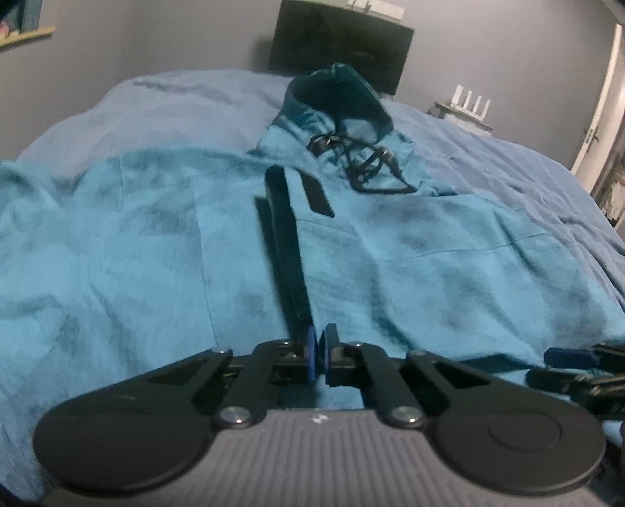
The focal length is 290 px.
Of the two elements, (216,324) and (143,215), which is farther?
(143,215)

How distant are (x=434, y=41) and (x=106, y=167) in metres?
2.081

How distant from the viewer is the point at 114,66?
4.291 feet

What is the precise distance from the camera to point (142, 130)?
0.349 metres

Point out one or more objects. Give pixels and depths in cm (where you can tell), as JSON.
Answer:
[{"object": "blue cover", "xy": [508, 164], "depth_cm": 74.6}, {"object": "door", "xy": [602, 117]}, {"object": "white router", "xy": [468, 111], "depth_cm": 166.6}, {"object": "dark monitor", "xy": [344, 59], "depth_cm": 139.3}, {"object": "large teal hoodie", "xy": [391, 250], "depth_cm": 26.8}]

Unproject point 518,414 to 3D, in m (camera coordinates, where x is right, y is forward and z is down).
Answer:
(0.047, 0.051, 0.037)

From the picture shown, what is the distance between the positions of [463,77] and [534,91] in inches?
28.36

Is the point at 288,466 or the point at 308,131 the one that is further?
the point at 308,131

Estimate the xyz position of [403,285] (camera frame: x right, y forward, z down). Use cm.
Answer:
(6.7, 23.4, 2.0)

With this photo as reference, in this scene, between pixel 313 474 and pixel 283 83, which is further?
pixel 283 83

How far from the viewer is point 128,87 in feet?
1.867

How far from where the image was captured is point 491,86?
1.592 meters

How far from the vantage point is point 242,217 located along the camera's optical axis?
23.8 cm

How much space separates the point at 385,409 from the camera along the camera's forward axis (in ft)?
0.202

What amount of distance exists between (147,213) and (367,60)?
5.582ft

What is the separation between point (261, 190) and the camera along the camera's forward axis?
0.276 metres

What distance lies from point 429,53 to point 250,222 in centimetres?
201.0

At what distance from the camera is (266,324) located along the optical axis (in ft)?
0.573
